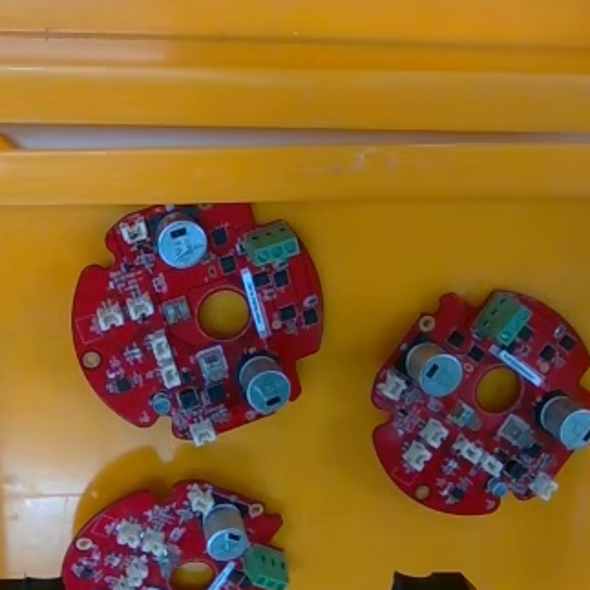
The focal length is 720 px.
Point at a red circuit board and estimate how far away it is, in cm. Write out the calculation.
Position in the image: (444, 453)
Endpoints: (428, 504), (534, 300)
Size in the image = √((534 - 428)² + (504 - 300)²) = 230 px
Actual size ≈ 9.0 cm
Distance = focal length · actual size / size in the image = 720 · 9.0 / 230 = 28.2 cm
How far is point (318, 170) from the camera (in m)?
0.188
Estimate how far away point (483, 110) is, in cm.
18.5
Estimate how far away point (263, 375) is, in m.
0.251
